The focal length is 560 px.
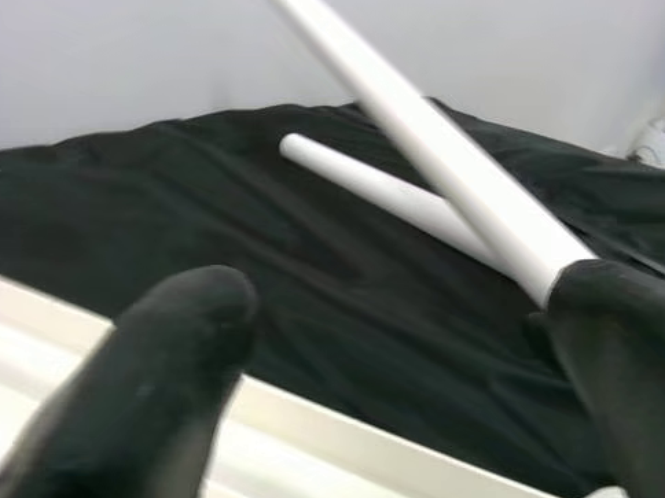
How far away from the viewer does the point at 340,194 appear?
0.456 m

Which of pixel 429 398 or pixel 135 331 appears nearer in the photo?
pixel 135 331

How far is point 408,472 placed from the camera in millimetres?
222

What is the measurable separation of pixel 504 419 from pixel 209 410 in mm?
234

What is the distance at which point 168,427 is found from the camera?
0.212 ft

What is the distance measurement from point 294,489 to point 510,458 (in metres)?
0.106

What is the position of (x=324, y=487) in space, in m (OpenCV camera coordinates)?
(-0.003, 0.095, 0.221)

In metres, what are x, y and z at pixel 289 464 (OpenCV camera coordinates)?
(-0.018, 0.087, 0.226)

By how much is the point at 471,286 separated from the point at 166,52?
12.57 inches

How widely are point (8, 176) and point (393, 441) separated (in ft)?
1.174

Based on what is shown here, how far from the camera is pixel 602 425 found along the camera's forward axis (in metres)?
0.081

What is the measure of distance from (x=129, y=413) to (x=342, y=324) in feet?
0.848

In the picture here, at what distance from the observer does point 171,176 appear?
450 mm

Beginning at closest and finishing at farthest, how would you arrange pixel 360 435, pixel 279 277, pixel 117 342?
pixel 117 342, pixel 360 435, pixel 279 277

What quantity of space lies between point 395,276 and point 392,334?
5.9 centimetres

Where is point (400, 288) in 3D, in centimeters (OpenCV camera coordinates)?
(4.3, 2.5, 35.6)

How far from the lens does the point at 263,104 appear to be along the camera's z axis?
1.824 ft

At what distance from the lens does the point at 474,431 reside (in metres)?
0.268

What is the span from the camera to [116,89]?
46.4 cm

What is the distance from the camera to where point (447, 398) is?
0.283 meters

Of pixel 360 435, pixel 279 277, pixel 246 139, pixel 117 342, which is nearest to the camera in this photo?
pixel 117 342

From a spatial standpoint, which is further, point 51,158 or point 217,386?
point 51,158
